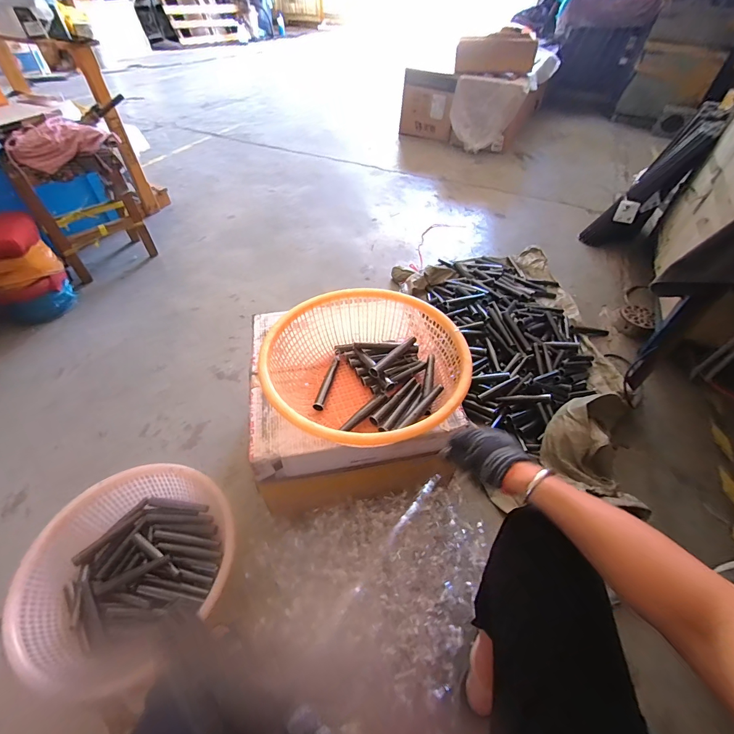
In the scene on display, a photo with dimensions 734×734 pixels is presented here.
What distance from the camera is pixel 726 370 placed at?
1.109m

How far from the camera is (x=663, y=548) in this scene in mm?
352

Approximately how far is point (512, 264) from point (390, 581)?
1.389 metres

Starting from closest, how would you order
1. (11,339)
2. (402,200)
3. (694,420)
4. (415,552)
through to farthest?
(415,552), (694,420), (11,339), (402,200)

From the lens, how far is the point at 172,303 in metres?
1.442

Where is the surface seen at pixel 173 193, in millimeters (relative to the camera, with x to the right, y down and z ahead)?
(-1106, -986, 2067)

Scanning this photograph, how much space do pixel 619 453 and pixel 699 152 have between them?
121.4 cm

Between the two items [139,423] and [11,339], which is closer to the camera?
[139,423]

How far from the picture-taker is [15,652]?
629 mm

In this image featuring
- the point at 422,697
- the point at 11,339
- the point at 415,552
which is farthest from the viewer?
the point at 11,339

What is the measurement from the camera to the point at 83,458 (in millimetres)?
1004

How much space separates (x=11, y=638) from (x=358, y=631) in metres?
0.610

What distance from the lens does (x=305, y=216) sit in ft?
6.282

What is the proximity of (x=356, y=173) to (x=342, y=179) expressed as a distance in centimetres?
18.5

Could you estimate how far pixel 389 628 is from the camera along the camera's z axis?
2.200ft

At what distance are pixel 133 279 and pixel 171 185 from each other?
928 mm

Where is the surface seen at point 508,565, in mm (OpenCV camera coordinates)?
(202, 284, 518)

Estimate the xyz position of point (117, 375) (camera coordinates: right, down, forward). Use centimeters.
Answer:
(-83.0, 3.0, 120.6)

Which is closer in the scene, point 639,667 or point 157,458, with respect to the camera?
point 639,667

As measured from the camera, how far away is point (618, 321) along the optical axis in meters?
1.377

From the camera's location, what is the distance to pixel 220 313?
4.637 feet

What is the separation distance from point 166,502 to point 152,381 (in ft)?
1.563
